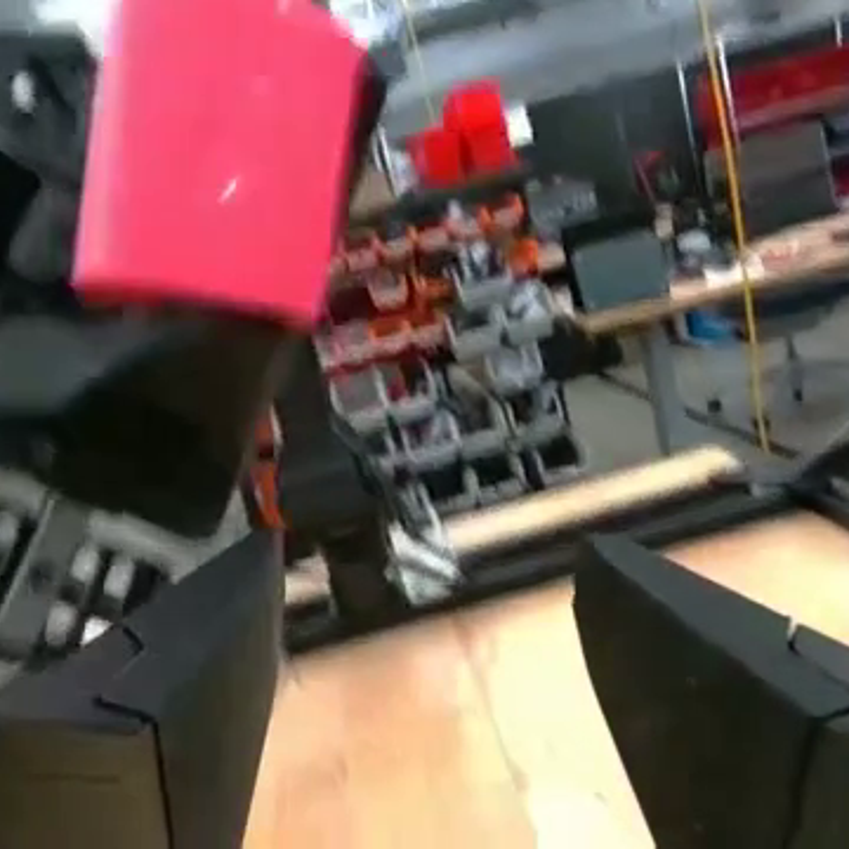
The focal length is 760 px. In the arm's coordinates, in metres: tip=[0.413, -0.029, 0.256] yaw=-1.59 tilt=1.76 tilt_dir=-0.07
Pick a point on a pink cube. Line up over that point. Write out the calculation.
Pink cube: pixel (222, 145)
Spot straight below the gripper: (427, 558)
Error right in the image: about -0.012 m
Error up in the image: about -0.005 m, ignoring height (the point only appears above the landing spot because of the viewpoint)
Image right, in the arm's axes = (cos(yaw), sin(yaw)) = (cos(-1.59), sin(-1.59)) = (-0.019, -1.000)
Image up, in the arm's axes = (-sin(yaw), cos(yaw)) = (1.000, -0.019)
Move = error right * image right + error up * image up = -0.012 * (-0.019, -1.000) + (-0.005) * (1.000, -0.019) = (-0.005, 0.012) m
Goal = tip + move = (0.413, -0.029) + (-0.005, 0.012) = (0.408, -0.017) m
Length of the move = sqrt((-0.005)^2 + 0.012^2) = 0.013 m
Already lined up (within 0.02 m)? 0.013 < 0.02, so yes
